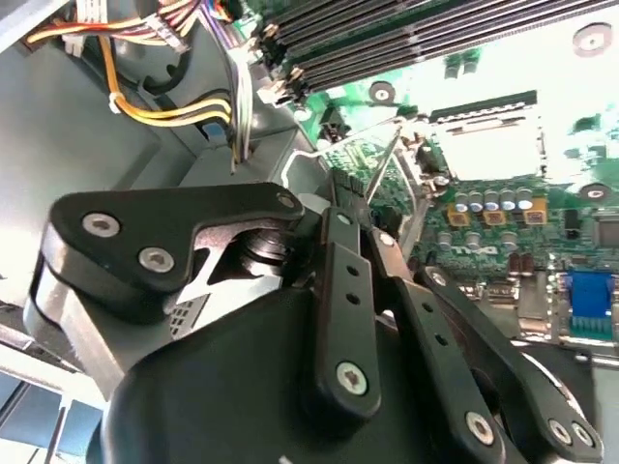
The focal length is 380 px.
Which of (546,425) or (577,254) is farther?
(577,254)

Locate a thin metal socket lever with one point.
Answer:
(382, 167)

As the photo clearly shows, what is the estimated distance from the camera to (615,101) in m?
0.14

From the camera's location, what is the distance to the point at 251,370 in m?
0.07

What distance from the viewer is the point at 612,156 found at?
0.15 metres

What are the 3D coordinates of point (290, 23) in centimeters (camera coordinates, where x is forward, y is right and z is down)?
(15.1, -0.7, -8.2)

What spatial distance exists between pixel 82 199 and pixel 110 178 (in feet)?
0.55

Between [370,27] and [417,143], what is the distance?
0.06 m

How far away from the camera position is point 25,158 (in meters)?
0.19

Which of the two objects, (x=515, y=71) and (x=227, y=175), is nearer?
(x=515, y=71)

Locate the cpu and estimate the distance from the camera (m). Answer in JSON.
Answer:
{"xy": [481, 145], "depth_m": 0.165}

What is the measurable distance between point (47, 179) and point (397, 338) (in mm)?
200

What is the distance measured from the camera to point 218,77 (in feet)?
0.69

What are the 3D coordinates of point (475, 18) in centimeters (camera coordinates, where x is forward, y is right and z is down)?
(12.5, 5.5, -7.0)

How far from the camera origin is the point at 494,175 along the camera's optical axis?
175 millimetres

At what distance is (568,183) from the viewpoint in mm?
171

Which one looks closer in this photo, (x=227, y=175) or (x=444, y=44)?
(x=444, y=44)

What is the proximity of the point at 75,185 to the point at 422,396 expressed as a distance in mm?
213

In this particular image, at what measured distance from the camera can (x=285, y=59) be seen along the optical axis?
0.541 feet
